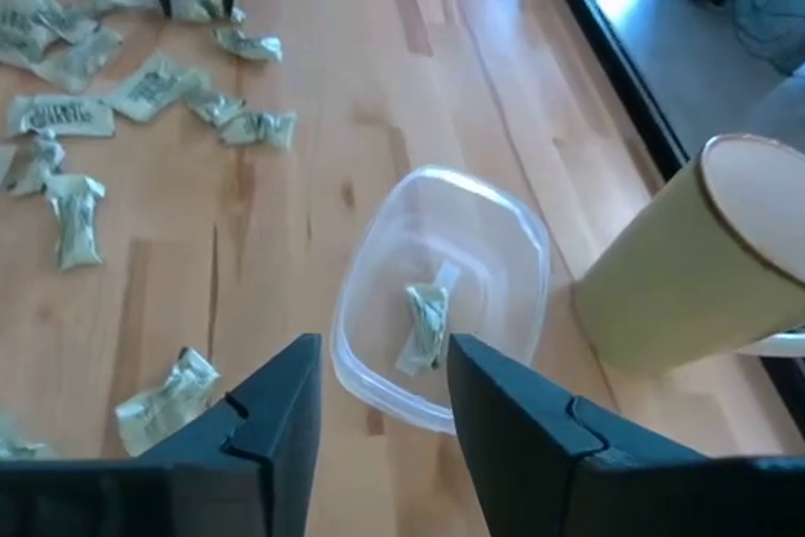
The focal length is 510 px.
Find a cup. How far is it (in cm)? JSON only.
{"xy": [719, 270], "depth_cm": 22.3}
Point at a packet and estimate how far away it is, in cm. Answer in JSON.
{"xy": [158, 411], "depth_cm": 22.4}
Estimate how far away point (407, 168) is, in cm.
35.3
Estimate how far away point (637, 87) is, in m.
0.450
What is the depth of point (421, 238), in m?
0.323
